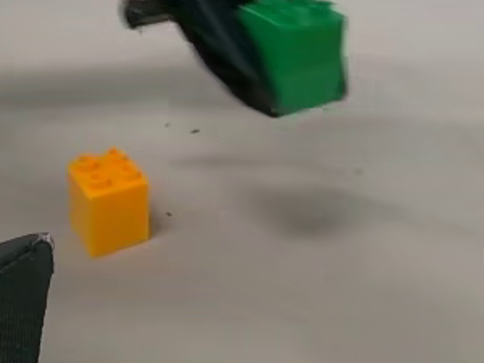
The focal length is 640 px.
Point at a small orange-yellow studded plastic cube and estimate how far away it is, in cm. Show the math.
Pixel: (107, 184)
Edge pixels: (106, 152), (111, 252)
Apparent span = sqrt((111 - 106)^2 + (252 - 152)^2) = 100 px
Real span ≈ 4.9 cm
Distance from the camera = focal length * real span / apparent span = 640 * 4.9 / 100 = 31.4 cm
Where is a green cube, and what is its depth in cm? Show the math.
Pixel: (296, 31)
Edge pixels: (263, 62), (344, 29)
Apparent span = sqrt((344 - 263)^2 + (62 - 29)^2) = 87 px
Real span ≈ 3.9 cm
Distance from the camera = focal length * real span / apparent span = 640 * 3.9 / 87 = 28.7 cm
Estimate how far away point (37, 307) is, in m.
0.09
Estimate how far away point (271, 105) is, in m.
0.28
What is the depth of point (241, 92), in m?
0.28
